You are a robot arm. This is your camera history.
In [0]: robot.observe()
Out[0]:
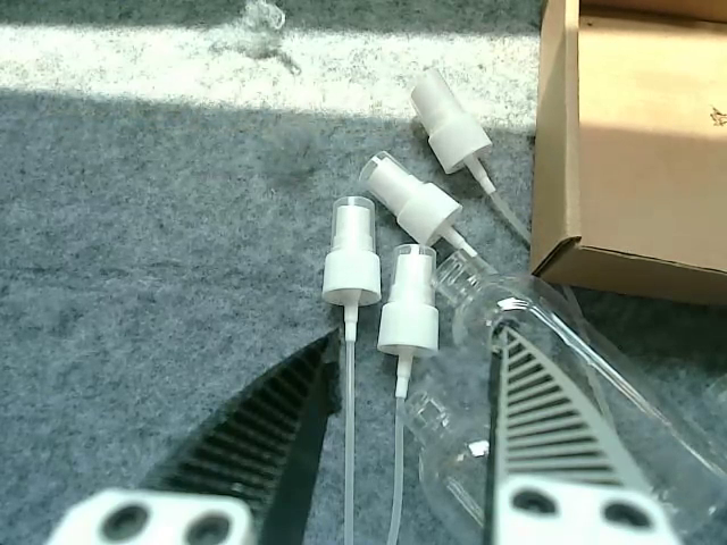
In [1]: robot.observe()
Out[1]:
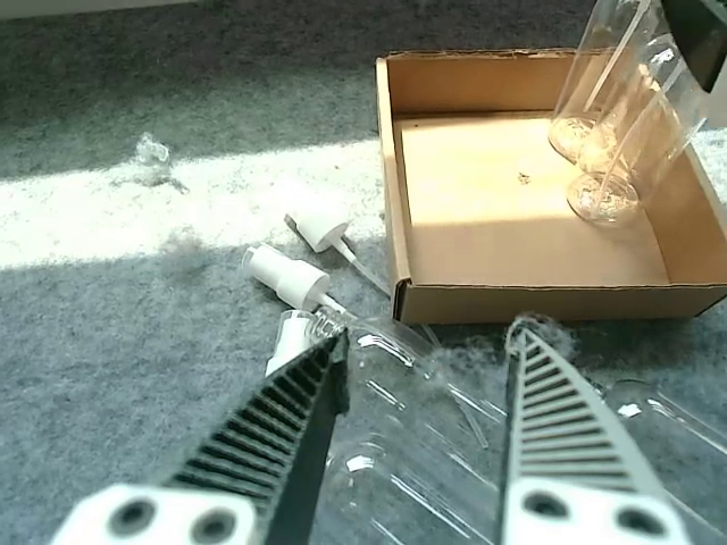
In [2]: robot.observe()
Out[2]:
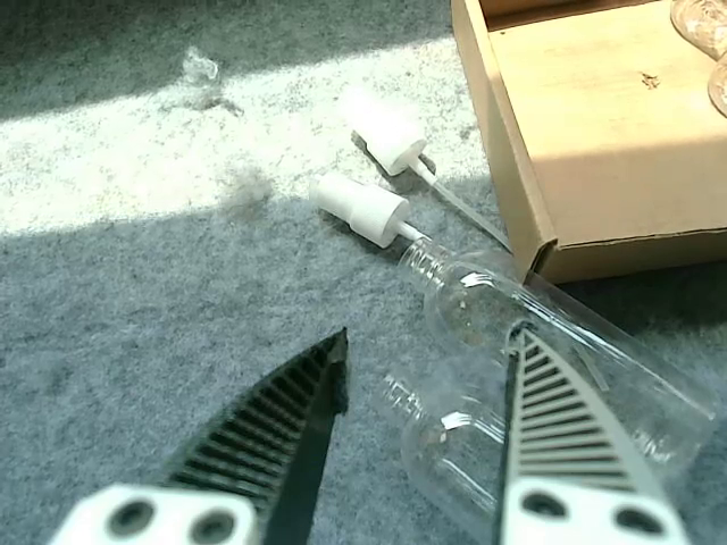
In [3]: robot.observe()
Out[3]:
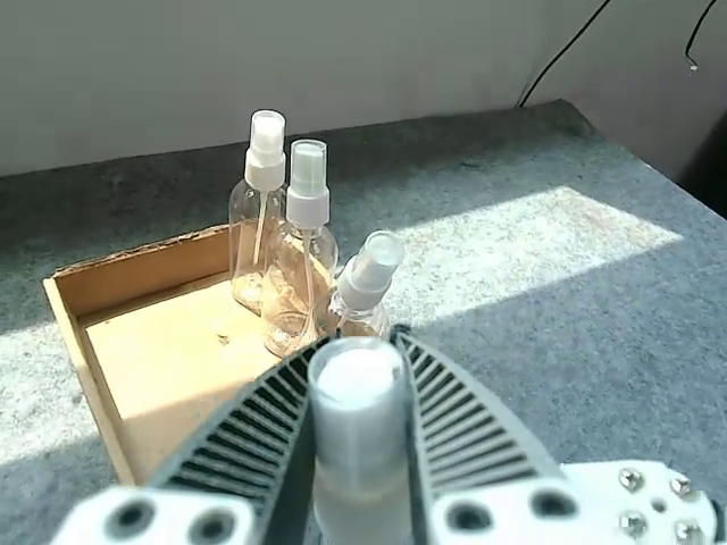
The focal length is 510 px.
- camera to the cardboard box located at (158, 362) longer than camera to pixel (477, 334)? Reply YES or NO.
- NO
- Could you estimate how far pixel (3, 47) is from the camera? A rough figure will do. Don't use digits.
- three hundred forty-seven millimetres
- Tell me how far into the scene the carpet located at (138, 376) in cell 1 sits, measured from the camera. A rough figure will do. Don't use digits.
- two hundred forty-one millimetres
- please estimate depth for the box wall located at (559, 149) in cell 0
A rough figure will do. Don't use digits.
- one hundred ninety millimetres
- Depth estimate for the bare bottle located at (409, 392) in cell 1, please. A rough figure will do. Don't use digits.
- two hundred thirty-five millimetres
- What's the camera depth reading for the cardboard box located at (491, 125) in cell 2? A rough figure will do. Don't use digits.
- two hundred fifteen millimetres
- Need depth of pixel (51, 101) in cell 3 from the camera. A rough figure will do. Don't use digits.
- three hundred eighty-eight millimetres
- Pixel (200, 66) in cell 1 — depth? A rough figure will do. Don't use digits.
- three hundred fifty-two millimetres
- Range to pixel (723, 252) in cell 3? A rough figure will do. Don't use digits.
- five hundred seventeen millimetres
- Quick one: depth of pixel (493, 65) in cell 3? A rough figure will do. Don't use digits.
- six hundred one millimetres
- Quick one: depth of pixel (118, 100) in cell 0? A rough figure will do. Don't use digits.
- two hundred forty-four millimetres
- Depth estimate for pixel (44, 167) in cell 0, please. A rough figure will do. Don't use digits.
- two hundred thirty-four millimetres
